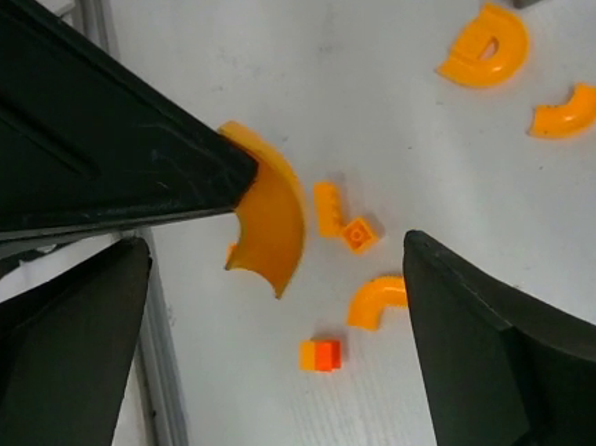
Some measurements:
| the orange curved lego at (557,122) left or right of hand | right |
